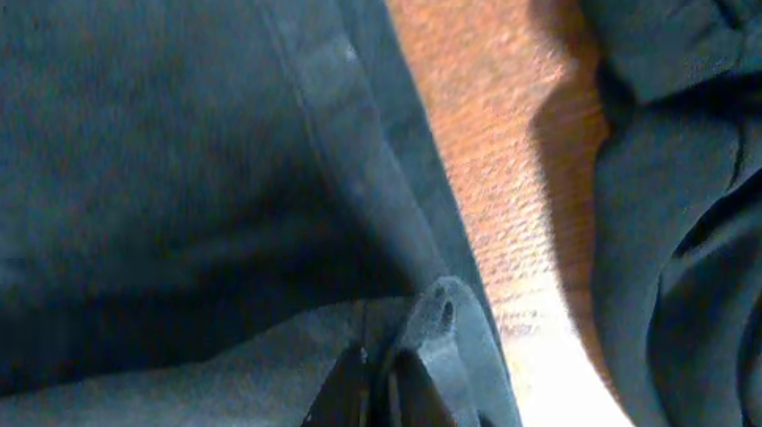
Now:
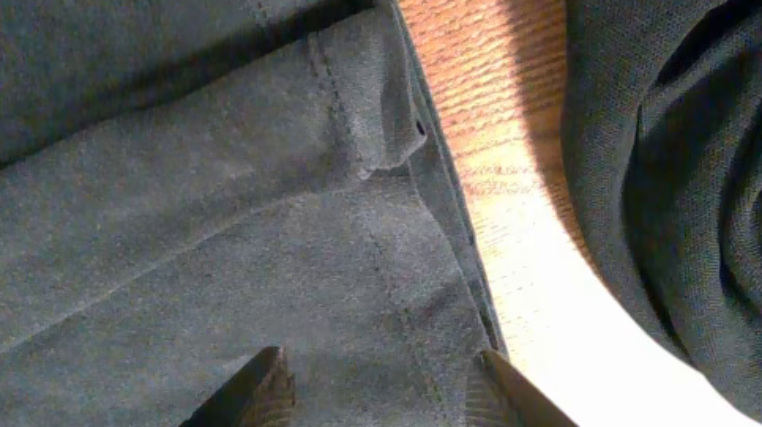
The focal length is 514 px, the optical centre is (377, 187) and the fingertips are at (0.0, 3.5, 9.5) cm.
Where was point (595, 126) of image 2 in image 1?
[622, 290]
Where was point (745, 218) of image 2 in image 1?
out of view
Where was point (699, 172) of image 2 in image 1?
[716, 334]
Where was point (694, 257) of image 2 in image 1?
[718, 408]
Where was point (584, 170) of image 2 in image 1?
[612, 325]
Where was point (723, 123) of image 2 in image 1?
[735, 293]
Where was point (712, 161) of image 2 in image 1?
[727, 325]
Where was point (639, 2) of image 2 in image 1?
[656, 192]
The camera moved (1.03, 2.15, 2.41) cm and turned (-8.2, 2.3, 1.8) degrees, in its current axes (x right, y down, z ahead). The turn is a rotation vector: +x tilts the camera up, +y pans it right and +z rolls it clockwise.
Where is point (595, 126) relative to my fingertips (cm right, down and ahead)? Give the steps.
Match in image 1: (622, 290)
Lens distortion: small
With the camera's turn undone = (622, 290) rotated by (8.2, -2.3, -1.8) degrees = (595, 207)
Disparity in y = 207 − 126 = 81 px
Pixels from centre = 207 − 187 = 20 px
Depth = (focal length × move down − pixels from centre × move ahead) ÷ disparity = (514 × 2.15 − 20 × 2.41) ÷ 81 = (1105.1 − 48.2) ÷ 81 = 1056.9 ÷ 81 = 13.0 cm
Right of the camera = (x − centre x) × depth ÷ focal length = (595 − 377) × 13.0 ÷ 514 = 5.5 cm
Down from the camera = (y − centre y) × depth ÷ focal length = (126 − 187) × 13.0 ÷ 514 = -1.5 cm
From the fingertips = (right, down, depth) − fingertips = (5.5, -1.5, 13.0) − (0.0, 3.5, 9.5) = (5.5, -5.0, 3.5) cm
Between the fingers? no
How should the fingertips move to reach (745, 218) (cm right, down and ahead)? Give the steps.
Match in image 1: out of view, so can't triangulate
Estimated depth ≈ 13.0 cm
Right of the camera = (x − centre x) × depth ÷ focal length = (745 − 377) × 13.0 ÷ 514 = 9.3 cm
Down from the camera = (y − centre y) × depth ÷ focal length = (218 − 187) × 13.0 ÷ 514 = 0.8 cm
From the fingertips = (right, down, depth) − fingertips = (9.3, 0.8, 13.0) − (0.0, 3.5, 9.5) = (9.3, -2.7, 3.5) cm
Between the fingers? no
